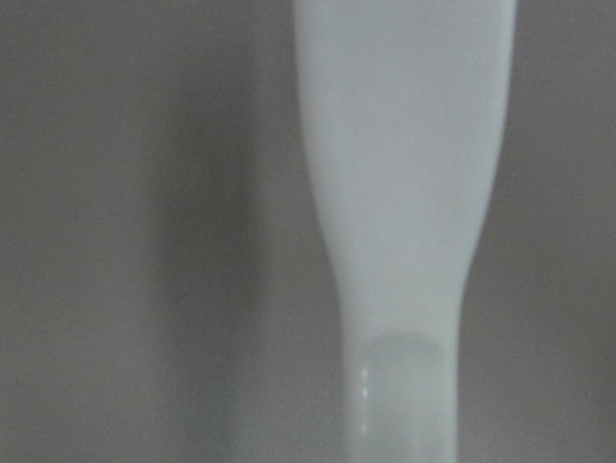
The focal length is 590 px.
How far off is pixel x=182, y=308 from pixel x=64, y=177? Use millimetres. Number only.

94

i need the depth for pixel x=175, y=376
Use millimetres. Number only.

344

Could you tell me how far apart pixel x=79, y=342 and pixel x=197, y=77 really are? Use millimetres. Number only.

160

Find the real distance, not the image one, between pixel x=175, y=376 and pixel x=202, y=142. Use millimetres. Number only.

134

How far into the scene is pixel x=197, y=77, counting from the camera? Use millimetres. Number only.

310

Estimate depth: pixel x=79, y=342. Use millimetres. Number only.

338

